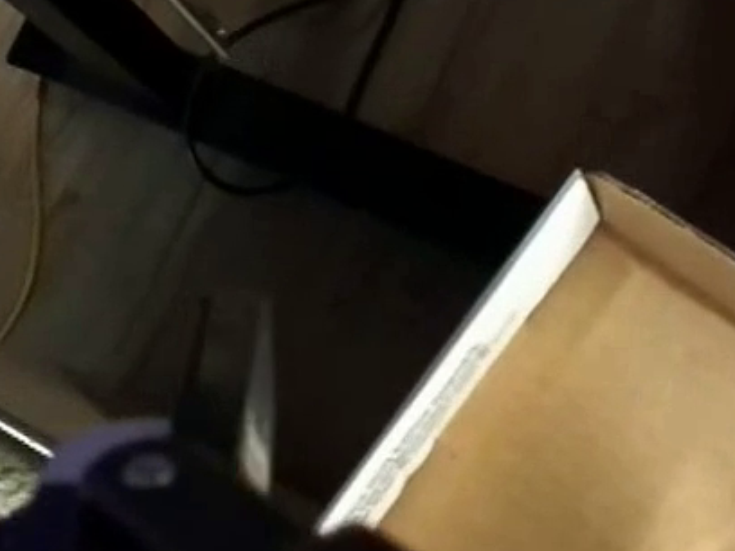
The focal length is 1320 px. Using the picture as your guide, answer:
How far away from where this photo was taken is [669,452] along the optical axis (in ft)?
1.231

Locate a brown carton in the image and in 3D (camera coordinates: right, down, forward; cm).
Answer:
(526, 469), at (4.6, 5.6, 38.2)

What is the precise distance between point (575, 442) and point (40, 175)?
1.110 metres

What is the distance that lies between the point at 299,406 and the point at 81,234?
0.300 meters

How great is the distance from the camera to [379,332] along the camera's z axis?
1.291 m

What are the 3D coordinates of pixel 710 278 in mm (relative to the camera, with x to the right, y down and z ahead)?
(96, 1, 368)

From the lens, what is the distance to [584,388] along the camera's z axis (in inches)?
15.09

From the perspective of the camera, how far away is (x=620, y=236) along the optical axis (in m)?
0.387

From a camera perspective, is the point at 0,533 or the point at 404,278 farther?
the point at 404,278

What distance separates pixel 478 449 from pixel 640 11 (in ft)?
3.286

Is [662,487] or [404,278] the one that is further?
[404,278]

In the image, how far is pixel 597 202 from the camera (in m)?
0.373

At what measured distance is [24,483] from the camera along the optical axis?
0.419m

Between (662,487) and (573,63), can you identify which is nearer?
(662,487)

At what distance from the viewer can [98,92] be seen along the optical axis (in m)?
1.319

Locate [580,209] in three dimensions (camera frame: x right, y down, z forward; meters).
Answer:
(0.060, -0.019, 0.369)

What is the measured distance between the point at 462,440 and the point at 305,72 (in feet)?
3.334

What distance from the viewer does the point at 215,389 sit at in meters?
0.131
